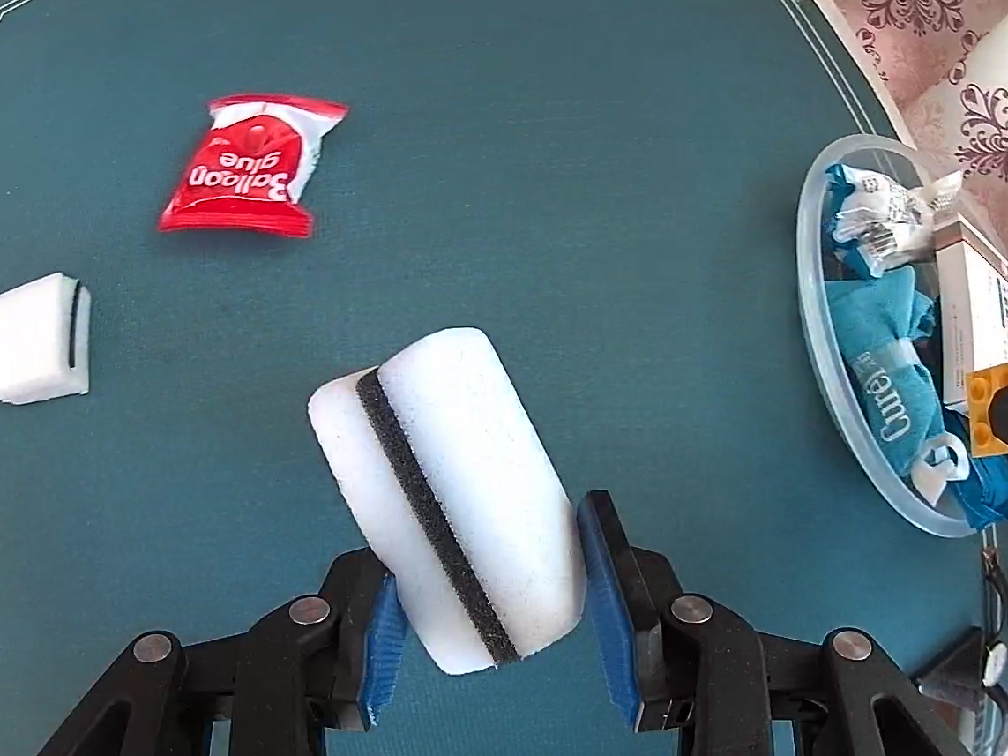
- Which way should the camera pan to push the red glue packet at (244, 176) out of the frame as quickly as possible: right or left?
- right
- Cropping away the upper part of the picture bit by bit, which of the red glue packet at (244, 176) or the small white sponge at (436, 455) is the last to remain?
- the small white sponge
- Coming at the small white sponge at (436, 455) from the same side as the red glue packet at (244, 176): is that the left or right in the camera image?
- left
